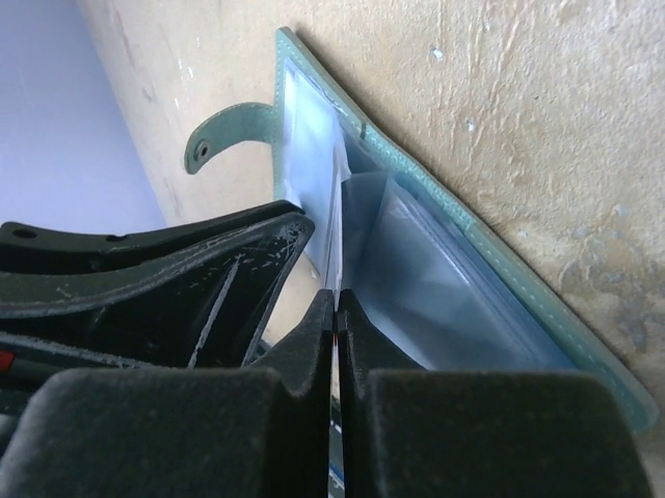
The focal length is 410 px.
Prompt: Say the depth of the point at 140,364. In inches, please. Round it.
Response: 6 inches.

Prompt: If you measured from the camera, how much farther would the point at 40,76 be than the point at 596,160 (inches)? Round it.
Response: 22 inches.

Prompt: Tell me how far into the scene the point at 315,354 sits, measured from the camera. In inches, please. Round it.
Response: 3 inches.

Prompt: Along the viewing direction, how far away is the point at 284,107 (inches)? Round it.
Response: 6 inches.

